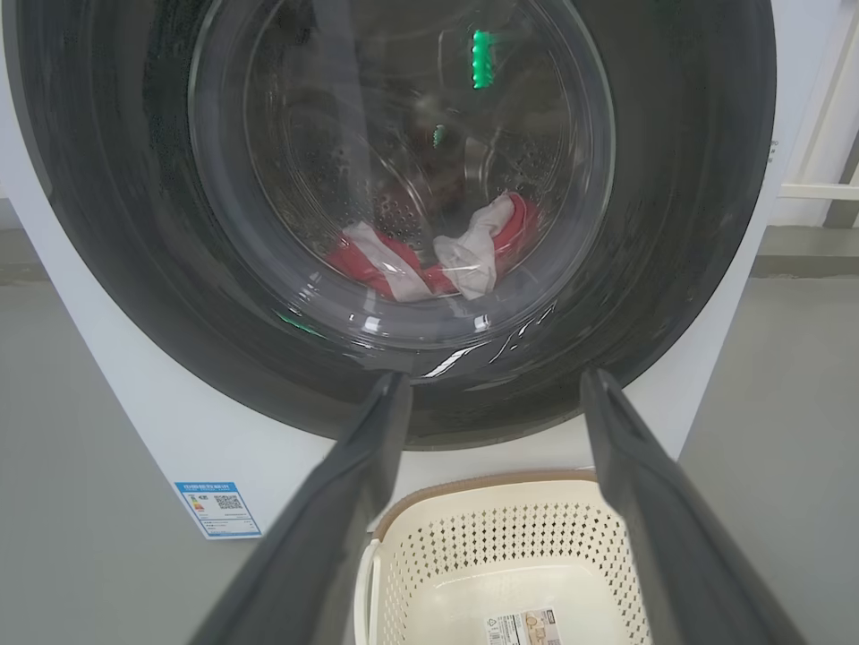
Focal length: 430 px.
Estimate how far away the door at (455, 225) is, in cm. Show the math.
True span: about 47.1 cm
Opposite edges: (63, 225), (747, 225)
Span in pixels = 747 - 63 = 684 px
Distance from the camera = focal length * true span / span in pixels = 430 * 47.1 / 684 = 29.6 cm
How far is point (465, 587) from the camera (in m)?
0.51
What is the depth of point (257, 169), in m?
0.38
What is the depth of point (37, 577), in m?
0.51
